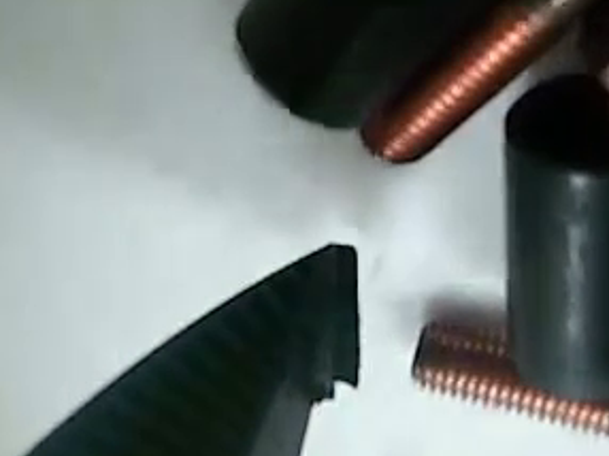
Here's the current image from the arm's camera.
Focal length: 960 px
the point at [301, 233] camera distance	15.0 centimetres
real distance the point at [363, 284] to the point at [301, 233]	1.3 centimetres
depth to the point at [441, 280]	14.8 centimetres
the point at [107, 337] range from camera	18.1 centimetres
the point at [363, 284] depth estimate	15.4 centimetres
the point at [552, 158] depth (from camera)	11.1 centimetres
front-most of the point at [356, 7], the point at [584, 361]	The point at [356, 7]
